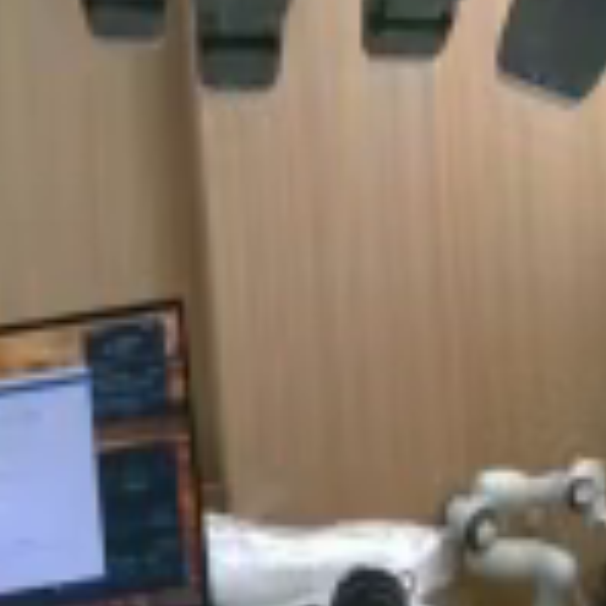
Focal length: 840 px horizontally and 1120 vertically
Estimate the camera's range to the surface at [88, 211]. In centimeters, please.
I'd estimate 271.5 cm.
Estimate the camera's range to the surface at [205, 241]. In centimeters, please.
I'd estimate 271.0 cm.
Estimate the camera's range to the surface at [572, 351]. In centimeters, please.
I'd estimate 312.6 cm.
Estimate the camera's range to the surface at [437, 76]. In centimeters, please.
I'd estimate 299.4 cm.
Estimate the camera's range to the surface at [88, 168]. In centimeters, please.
I'd estimate 272.2 cm.
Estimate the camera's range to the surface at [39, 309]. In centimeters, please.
I'd estimate 264.5 cm.
